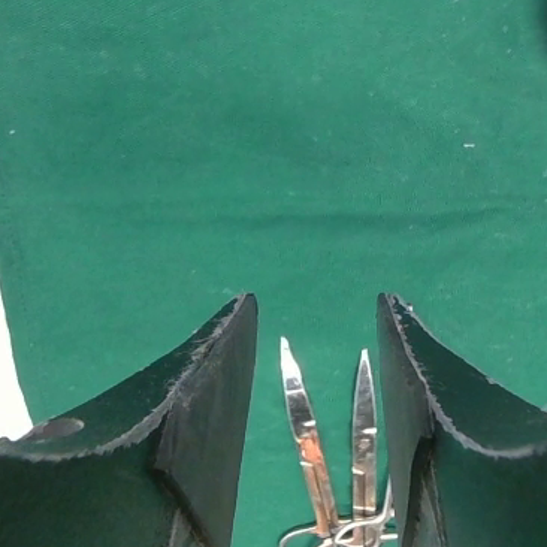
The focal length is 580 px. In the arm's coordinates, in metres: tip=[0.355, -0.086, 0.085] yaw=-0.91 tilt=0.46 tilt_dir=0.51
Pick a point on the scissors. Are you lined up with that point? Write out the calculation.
Scissors: at (356, 535)
Where the gripper would land: (311, 198)
Gap right in the image: about 0.019 m
Gap up in the image: about -0.179 m
Image right, in the arm's axes = (cos(yaw), sin(yaw)) = (cos(-0.91), sin(-0.91)) = (0.614, -0.790)
Image up, in the arm's axes = (-sin(yaw), cos(yaw)) = (0.790, 0.614)
Move = gap right * image right + gap up * image up = 0.019 * (0.614, -0.790) + (-0.179) * (0.790, 0.614) = (-0.130, -0.125) m
New position = tip + move = (0.355, -0.086) + (-0.130, -0.125) = (0.225, -0.211) m
Distance to move = sqrt((-0.130)^2 + (-0.125)^2) = 0.180 m
Lined up (within 0.02 m)? 0.180 >= 0.02, so no
